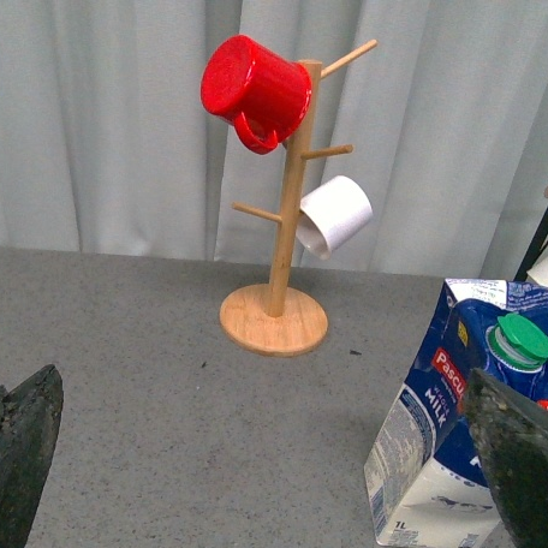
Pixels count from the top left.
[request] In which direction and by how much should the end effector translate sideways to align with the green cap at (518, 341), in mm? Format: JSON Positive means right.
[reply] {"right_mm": 155}
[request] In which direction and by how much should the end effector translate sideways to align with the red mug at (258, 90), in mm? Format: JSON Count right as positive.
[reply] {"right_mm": 27}
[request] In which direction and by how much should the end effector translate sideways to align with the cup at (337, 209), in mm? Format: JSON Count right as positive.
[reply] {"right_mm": 120}
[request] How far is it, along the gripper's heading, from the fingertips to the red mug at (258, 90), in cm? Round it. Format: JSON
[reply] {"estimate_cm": 33}
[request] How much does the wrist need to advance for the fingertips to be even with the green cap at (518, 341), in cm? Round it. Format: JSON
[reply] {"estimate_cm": 13}
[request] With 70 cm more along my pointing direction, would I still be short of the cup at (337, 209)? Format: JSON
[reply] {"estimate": false}
